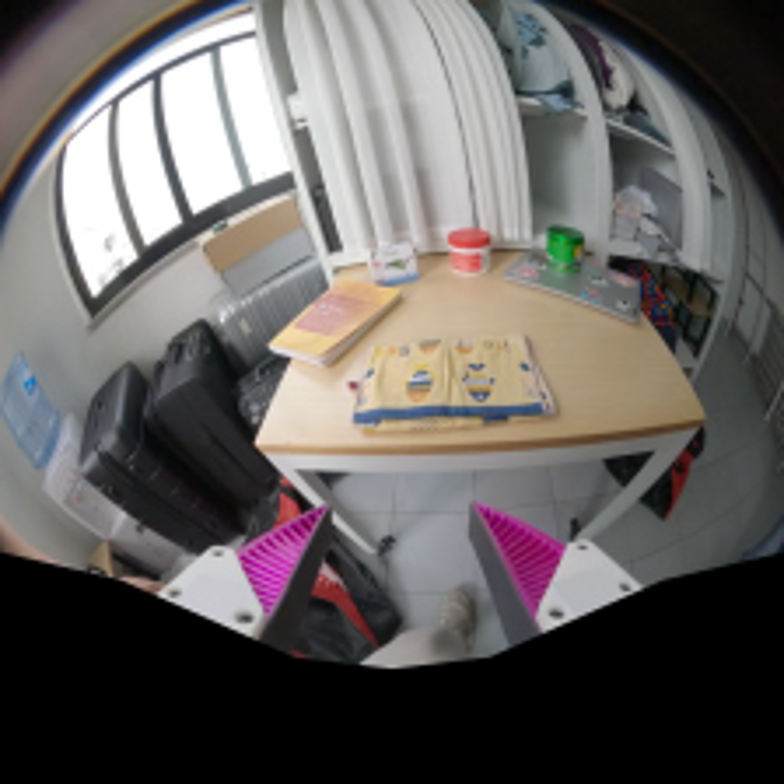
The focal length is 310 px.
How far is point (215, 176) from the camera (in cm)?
85.5
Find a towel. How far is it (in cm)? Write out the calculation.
Pixel: (463, 383)
Endpoints: (360, 390), (541, 378)
Size in the image = sqrt((541 - 360)**2 + (390 - 378)**2) = 181 px
True size ~ 25.8 cm
Distance from the camera = focal length * true size / size in the image = 310 * 25.8 / 181 = 44.2 cm
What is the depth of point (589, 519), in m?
0.837
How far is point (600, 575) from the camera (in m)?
0.067
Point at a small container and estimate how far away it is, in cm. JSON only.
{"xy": [470, 250], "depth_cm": 59.5}
